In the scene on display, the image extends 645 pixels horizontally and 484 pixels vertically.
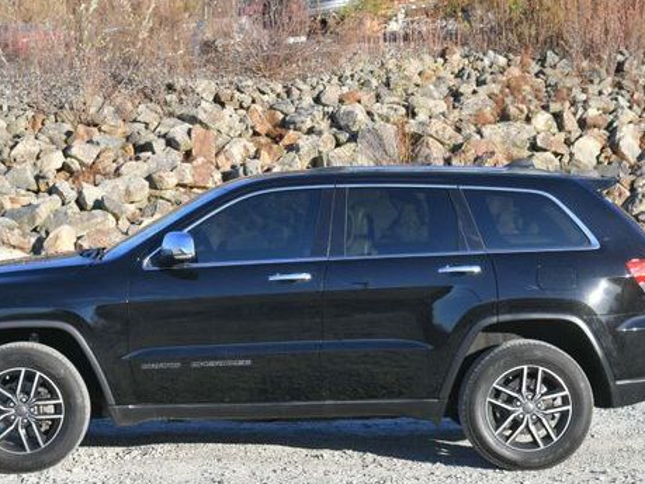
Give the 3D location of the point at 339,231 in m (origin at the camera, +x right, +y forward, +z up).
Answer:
(0.10, 8.13, 0.06)

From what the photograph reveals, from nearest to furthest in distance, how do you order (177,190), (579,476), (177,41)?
(579,476) → (177,190) → (177,41)

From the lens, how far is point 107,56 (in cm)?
2091

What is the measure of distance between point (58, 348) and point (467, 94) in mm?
13319

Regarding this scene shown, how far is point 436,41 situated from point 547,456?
15.3 metres

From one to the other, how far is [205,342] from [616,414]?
10.3 feet

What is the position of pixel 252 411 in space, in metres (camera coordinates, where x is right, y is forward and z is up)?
(-0.39, 8.02, -0.95)

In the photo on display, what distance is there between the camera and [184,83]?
20668 mm

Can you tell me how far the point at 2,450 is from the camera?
7956mm

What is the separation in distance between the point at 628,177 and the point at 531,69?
13.2 feet

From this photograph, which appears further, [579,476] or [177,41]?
[177,41]

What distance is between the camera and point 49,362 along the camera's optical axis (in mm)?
7960

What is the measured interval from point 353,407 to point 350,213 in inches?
43.4

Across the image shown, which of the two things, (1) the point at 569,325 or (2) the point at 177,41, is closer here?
(1) the point at 569,325

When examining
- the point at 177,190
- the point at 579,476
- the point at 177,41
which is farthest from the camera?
the point at 177,41

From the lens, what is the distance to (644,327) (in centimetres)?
804

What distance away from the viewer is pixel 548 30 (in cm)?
2262

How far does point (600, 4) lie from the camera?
22.5 metres

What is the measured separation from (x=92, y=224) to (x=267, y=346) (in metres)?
8.67

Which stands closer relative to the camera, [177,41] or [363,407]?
[363,407]

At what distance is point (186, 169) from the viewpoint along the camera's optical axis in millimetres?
17826

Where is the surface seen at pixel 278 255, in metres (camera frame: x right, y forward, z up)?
(-0.25, 8.08, -0.08)

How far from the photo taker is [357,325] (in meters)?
7.95
